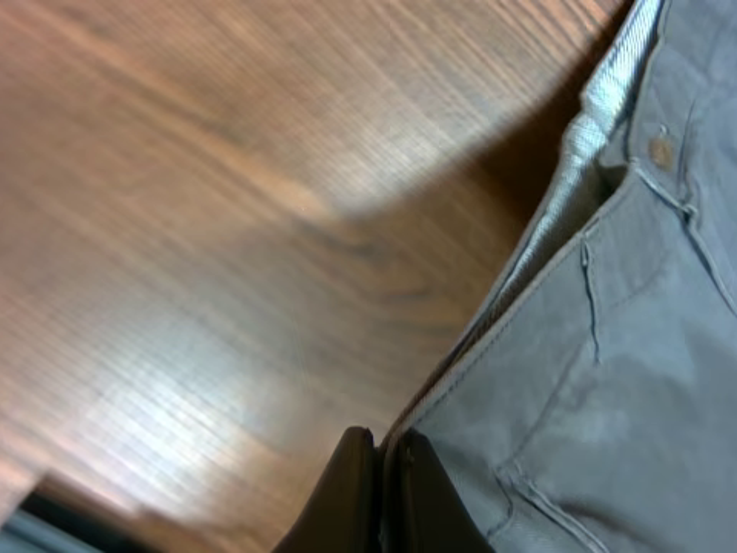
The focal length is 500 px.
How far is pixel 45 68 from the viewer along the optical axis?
0.227 meters

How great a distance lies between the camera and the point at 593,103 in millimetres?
245

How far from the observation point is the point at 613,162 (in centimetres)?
24.4

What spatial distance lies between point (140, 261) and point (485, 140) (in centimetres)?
18.1

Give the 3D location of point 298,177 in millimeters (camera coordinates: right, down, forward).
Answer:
(-34, -48, 245)

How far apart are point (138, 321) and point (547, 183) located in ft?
0.719

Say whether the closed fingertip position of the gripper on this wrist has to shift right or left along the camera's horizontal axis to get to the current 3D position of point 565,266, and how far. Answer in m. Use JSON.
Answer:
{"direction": "right", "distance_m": 0.098}

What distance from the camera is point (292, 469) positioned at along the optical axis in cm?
27.5

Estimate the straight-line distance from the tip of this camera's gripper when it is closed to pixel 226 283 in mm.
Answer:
176

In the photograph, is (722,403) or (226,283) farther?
(722,403)

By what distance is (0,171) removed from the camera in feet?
0.765

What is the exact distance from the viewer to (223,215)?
0.804 ft

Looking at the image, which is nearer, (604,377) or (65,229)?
(65,229)

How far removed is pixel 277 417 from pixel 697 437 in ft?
0.787

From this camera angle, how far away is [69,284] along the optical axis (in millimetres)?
246

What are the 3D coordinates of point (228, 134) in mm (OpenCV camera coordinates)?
(-66, -67, 238)

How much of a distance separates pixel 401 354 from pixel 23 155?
203mm

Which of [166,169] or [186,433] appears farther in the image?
[186,433]

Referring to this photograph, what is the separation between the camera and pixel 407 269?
258mm

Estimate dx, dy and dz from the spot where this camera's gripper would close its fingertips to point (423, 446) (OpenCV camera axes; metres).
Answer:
(0.006, -0.005, -0.011)

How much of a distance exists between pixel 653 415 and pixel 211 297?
0.249 meters

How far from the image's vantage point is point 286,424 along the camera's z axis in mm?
270

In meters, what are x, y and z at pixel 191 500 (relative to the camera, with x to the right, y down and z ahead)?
(-0.096, 0.121, 0.273)

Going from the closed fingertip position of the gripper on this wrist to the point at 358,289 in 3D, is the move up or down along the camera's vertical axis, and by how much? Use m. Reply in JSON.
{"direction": "up", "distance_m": 0.027}

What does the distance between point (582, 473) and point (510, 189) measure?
0.535ft
